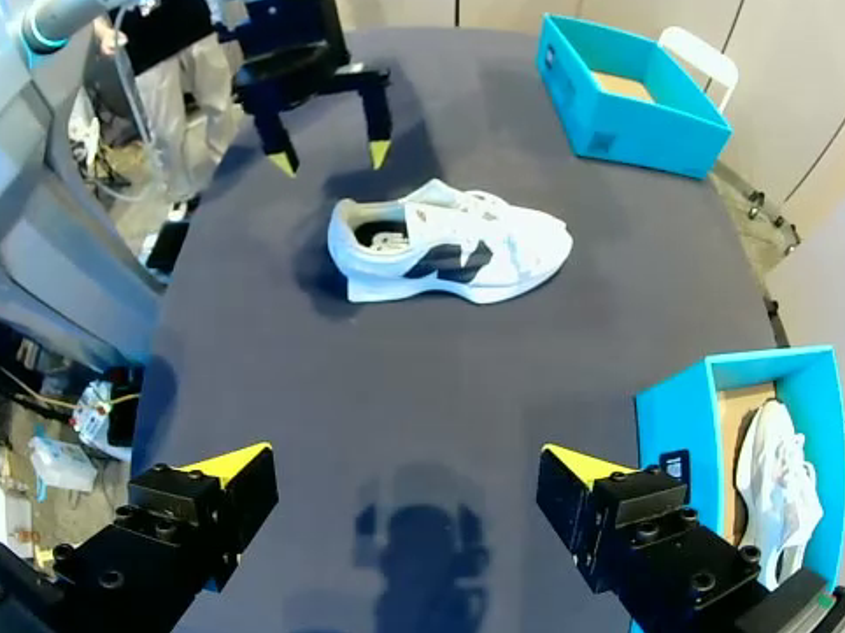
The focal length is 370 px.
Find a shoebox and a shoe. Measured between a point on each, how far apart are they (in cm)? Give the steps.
Shoebox: pixel (631, 106), depth ≈ 42.6 cm
Shoe: pixel (482, 249), depth ≈ 39.3 cm
Gap across the image ≈ 36.7 cm
Depth gap = 42.6 - 39.3 = 3.3 cm
Straight-line distance = √(gap across the image² + depth gap²) = √(36.7² + 3.3²) = 36.8 cm
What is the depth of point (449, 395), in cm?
39.6
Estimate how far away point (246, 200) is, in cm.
53.5
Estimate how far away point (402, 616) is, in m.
0.295
